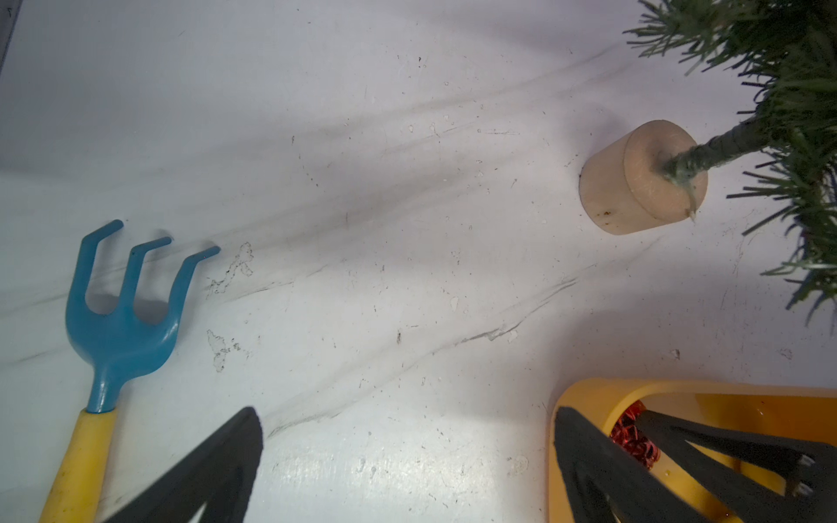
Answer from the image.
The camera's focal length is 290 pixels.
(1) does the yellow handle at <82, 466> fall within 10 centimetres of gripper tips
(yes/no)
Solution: no
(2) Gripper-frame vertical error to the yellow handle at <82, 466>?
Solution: down: 10.0 centimetres
